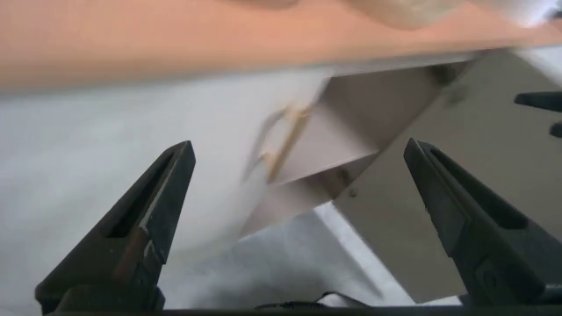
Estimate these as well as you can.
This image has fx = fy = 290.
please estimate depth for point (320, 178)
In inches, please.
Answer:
It's about 39.2 in away.
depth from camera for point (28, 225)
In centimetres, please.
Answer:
Roughly 23.4 cm from the viewpoint.
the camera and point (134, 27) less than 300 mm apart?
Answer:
Yep
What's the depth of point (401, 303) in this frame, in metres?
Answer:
It's 1.004 m away.
